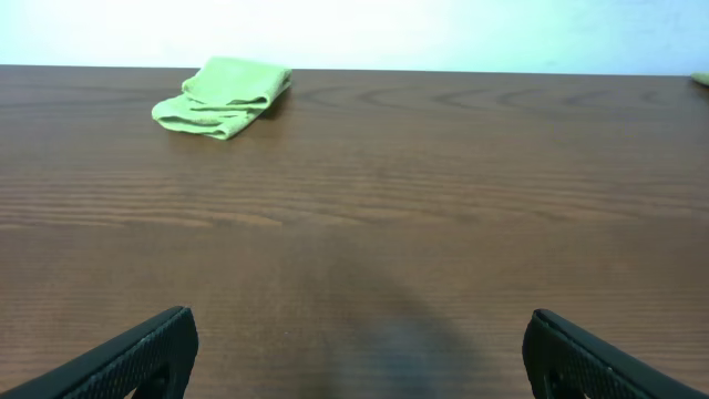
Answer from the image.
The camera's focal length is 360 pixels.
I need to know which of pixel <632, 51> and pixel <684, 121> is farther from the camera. Pixel <632, 51>.
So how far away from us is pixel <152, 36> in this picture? Approx. 563mm.
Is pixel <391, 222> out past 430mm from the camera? No.
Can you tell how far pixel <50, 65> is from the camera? Approx. 558mm.
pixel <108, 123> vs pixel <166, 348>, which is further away Pixel <108, 123>.
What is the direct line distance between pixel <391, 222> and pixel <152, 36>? Approx. 508mm.
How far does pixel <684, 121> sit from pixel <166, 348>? Approx. 678mm.
